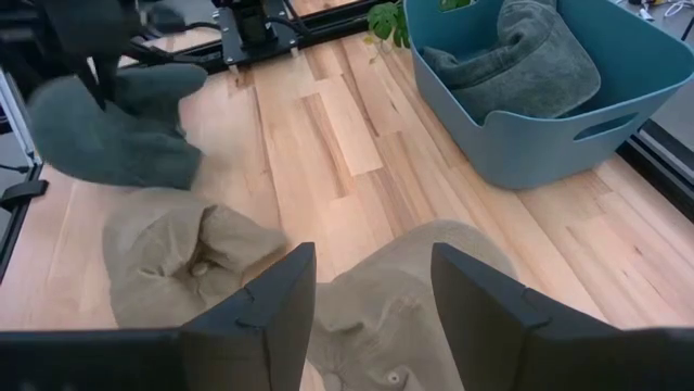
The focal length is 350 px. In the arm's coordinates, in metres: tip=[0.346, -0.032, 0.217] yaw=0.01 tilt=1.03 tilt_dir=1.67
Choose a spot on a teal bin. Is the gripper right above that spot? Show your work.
Teal bin: at (526, 151)
Going straight down, the gripper lands at: (396, 380)
Error right in the picture ≈ 0.135 m
Error up in the picture ≈ 0.178 m
Picture right, in the arm's axes = (cos(yaw), sin(yaw)) = (cos(0.01), sin(0.01)) = (1.000, 0.010)
Picture up, in the arm's axes = (-sin(yaw), cos(yaw)) = (-0.010, 1.000)
Move = error right * picture right + error up * picture up = 0.135 * (1.000, 0.010) + 0.178 * (-0.010, 1.000) = (0.133, 0.179) m
Target = tip + move = (0.346, -0.032) + (0.133, 0.179) = (0.479, 0.147) m
Distance to move = sqrt(0.133^2 + 0.179^2) = 0.223 m
Lined up (within 0.02 m)? 0.223 >= 0.02, so no
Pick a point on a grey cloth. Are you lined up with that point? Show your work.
Grey cloth: at (534, 77)
Going straight down, the gripper lands at: (396, 380)
Error right in the picture ≈ 0.165 m
Error up in the picture ≈ 0.262 m
Picture right, in the arm's axes = (cos(yaw), sin(yaw)) = (cos(0.01), sin(0.01)) = (1.000, 0.010)
Picture up, in the arm's axes = (-sin(yaw), cos(yaw)) = (-0.010, 1.000)
Move = error right * picture right + error up * picture up = 0.165 * (1.000, 0.010) + 0.262 * (-0.010, 1.000) = (0.162, 0.264) m
Target = tip + move = (0.346, -0.032) + (0.162, 0.264) = (0.508, 0.232) m
Distance to move = sqrt(0.162^2 + 0.264^2) = 0.310 m
Lined up (within 0.02 m)? 0.310 >= 0.02, so no
